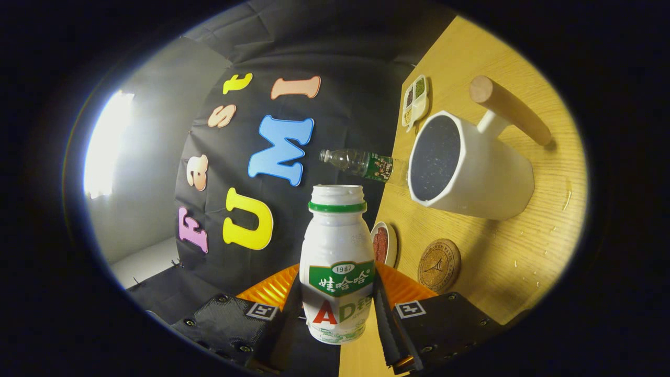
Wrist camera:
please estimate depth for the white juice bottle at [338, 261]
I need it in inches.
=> 3.7 inches
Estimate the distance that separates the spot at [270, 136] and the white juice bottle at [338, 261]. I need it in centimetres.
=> 82.5 centimetres
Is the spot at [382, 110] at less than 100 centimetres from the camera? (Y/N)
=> Y
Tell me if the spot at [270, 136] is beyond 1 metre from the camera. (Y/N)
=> N
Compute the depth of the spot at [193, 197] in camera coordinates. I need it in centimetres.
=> 79.6 centimetres
